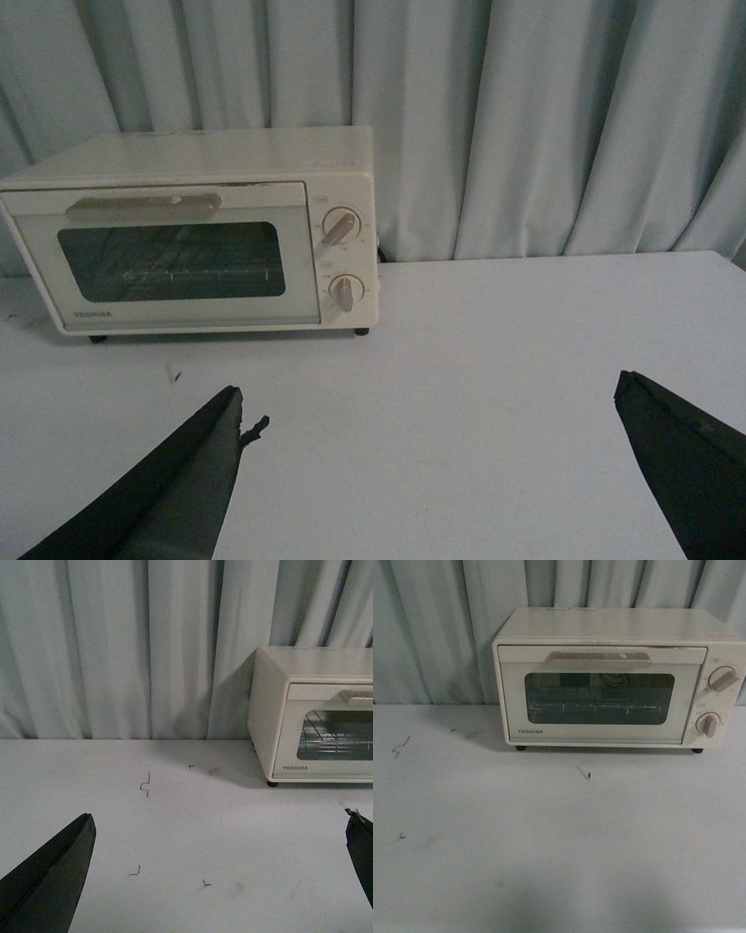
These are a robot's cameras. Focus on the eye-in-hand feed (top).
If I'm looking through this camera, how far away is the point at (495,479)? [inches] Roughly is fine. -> Close to 15in.
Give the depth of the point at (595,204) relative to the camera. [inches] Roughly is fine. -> Roughly 24in.
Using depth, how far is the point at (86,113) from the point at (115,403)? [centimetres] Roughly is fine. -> 32cm or so.
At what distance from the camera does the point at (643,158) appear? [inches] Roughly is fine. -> Close to 23in.
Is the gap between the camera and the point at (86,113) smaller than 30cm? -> no
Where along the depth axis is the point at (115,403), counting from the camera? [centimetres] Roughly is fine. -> Maybe 45cm.
